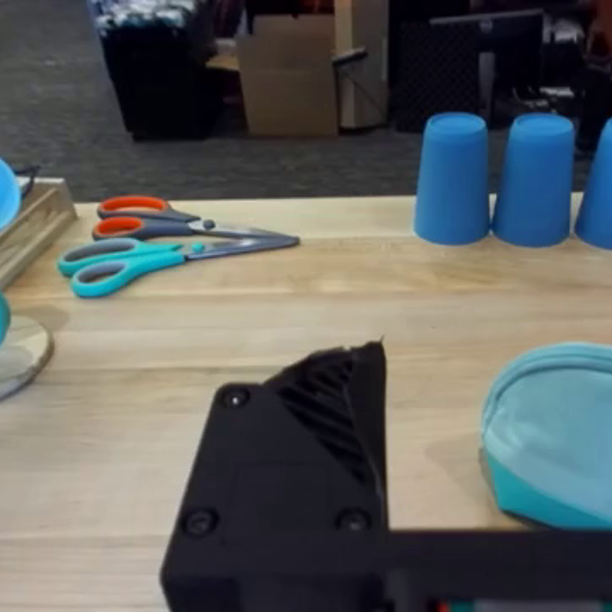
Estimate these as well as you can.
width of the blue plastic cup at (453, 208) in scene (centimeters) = 6.1
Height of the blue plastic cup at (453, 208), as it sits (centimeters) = 10.2
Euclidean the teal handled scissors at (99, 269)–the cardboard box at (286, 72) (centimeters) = 277.1
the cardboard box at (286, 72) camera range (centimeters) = 305.1
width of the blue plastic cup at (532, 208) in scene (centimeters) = 6.1
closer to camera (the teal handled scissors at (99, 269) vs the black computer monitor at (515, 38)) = teal handled scissors
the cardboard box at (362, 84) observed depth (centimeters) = 316.6
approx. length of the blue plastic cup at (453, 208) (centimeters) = 11.7
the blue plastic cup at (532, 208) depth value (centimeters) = 55.5
